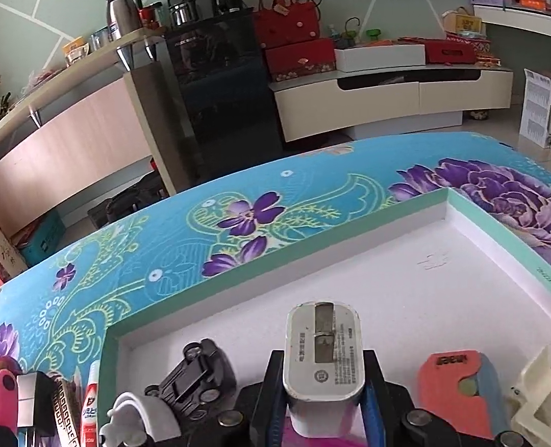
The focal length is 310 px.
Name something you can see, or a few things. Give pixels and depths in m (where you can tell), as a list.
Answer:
- white cable (138, 414)
- box (500, 230): 0.179 m
- white charger (324, 358): 0.096 m
- black toy car (199, 378): 0.143 m
- patterned gold-black bar (66, 414): 0.167 m
- orange case (454, 398): 0.108 m

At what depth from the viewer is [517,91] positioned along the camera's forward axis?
139.8 centimetres

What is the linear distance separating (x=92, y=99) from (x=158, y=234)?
120.9cm

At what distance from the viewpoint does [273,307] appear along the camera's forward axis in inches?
8.32

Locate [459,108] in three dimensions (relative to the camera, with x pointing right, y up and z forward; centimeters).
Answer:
(89.3, 63.0, 131.9)

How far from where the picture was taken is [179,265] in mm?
278

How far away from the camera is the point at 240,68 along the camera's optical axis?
3.503 ft

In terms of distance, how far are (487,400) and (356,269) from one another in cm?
13.1

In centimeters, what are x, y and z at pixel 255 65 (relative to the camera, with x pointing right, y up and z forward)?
(-9.2, 59.8, 107.0)

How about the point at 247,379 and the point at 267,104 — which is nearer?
the point at 247,379

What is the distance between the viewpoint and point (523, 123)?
1233 mm

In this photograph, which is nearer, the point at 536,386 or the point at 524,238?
the point at 536,386

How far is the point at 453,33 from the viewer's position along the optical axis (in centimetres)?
136.0

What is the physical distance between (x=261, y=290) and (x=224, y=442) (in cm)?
15.9

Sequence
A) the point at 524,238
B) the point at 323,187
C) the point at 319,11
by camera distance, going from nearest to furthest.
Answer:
the point at 524,238 → the point at 323,187 → the point at 319,11

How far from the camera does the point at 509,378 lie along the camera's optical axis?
4.71 inches

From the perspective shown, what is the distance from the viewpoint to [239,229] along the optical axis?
11.66 inches

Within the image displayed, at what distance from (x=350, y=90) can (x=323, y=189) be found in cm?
107.0
